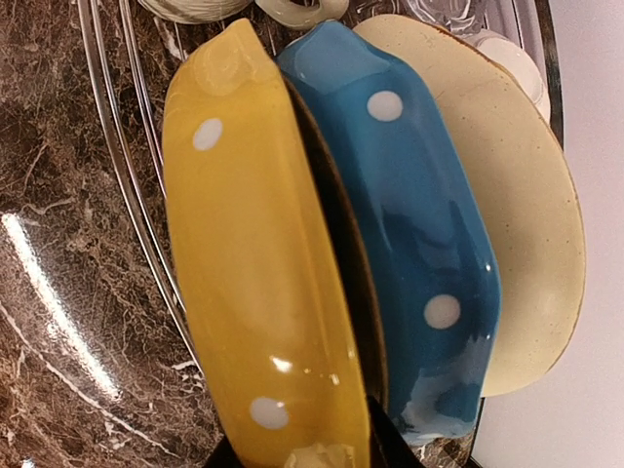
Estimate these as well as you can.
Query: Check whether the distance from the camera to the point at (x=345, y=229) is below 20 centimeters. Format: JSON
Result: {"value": true}
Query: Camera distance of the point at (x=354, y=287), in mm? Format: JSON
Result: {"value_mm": 78}
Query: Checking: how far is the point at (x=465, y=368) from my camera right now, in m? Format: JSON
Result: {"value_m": 0.074}
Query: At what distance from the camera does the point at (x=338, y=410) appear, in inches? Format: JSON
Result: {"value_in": 2.4}
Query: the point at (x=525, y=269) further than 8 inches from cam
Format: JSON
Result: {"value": false}
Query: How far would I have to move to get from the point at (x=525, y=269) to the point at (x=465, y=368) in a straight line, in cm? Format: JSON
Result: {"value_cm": 3.3}
